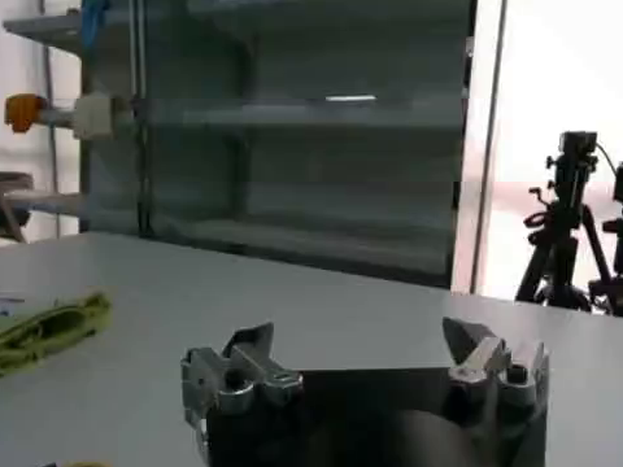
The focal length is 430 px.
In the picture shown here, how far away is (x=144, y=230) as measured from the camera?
1.378 metres

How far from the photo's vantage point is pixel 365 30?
4.732 ft

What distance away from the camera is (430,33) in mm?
1360

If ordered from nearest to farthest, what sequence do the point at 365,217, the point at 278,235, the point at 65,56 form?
the point at 278,235 → the point at 365,217 → the point at 65,56

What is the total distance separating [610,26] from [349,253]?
3.508 ft

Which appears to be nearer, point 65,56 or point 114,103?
point 114,103

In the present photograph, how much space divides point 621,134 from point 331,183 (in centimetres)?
95.3

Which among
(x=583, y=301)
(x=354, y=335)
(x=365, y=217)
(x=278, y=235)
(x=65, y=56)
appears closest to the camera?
(x=354, y=335)

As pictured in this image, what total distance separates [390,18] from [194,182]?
0.833 metres

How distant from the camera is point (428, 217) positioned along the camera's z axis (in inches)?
55.22

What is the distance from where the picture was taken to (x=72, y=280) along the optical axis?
657 millimetres

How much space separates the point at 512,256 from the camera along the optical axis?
1345 mm

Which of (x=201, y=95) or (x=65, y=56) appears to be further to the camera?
(x=65, y=56)

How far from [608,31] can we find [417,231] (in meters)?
0.848

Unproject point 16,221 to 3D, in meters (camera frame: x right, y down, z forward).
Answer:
(-1.701, -0.069, 2.642)

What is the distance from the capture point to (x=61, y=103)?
2538 millimetres

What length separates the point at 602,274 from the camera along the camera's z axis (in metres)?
0.995

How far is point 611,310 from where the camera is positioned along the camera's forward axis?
96.8 cm

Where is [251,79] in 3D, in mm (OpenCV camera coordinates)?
(-227, -590, 1691)

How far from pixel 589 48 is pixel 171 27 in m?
1.296

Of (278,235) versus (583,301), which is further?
(278,235)

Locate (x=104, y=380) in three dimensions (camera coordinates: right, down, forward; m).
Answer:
(-0.177, 0.127, 0.383)

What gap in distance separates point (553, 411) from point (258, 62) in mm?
1612
